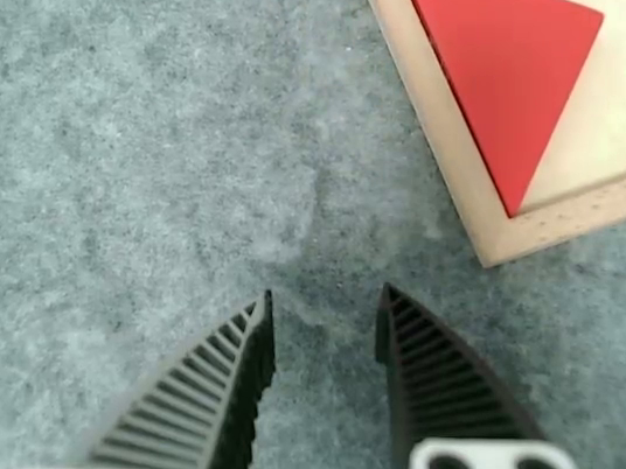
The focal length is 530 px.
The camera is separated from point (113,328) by 5.6 inches.
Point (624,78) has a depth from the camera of 5.2 inches.
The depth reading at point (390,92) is 5.6 inches.
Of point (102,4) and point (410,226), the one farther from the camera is point (102,4).
